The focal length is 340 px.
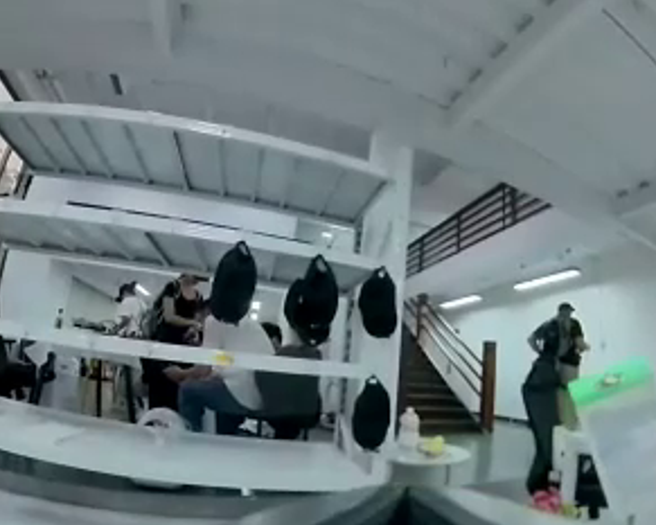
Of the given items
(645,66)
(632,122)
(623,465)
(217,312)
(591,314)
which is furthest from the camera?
(591,314)

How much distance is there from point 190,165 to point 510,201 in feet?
14.240

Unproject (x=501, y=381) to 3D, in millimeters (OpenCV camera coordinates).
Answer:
(2835, 1945, 4877)

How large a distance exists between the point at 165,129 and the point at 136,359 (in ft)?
5.491

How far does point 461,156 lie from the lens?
2363 mm

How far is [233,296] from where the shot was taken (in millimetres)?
1117

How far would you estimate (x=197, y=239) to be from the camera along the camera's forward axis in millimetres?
1208

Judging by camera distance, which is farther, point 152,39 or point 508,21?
point 152,39

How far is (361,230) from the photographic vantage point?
1948 millimetres

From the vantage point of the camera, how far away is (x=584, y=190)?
2.604 metres

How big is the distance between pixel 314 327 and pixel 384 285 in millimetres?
298

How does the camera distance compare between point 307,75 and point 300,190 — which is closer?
point 300,190

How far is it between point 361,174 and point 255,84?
43.45 inches

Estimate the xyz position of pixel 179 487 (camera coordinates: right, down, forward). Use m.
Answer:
(-0.824, 1.129, 1.514)

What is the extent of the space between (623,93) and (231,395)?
3136 mm

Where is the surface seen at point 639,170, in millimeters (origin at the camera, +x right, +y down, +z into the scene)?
(2680, -945, 2256)

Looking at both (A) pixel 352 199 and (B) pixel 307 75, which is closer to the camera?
(A) pixel 352 199

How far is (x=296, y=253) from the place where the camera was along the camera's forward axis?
1.263 metres

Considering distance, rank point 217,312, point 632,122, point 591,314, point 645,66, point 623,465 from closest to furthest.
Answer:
1. point 623,465
2. point 217,312
3. point 645,66
4. point 632,122
5. point 591,314

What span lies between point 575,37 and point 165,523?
11.117 feet

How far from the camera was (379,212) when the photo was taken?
1709 millimetres

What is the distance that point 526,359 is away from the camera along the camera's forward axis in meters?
4.520

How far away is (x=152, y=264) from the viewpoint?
1.713 metres
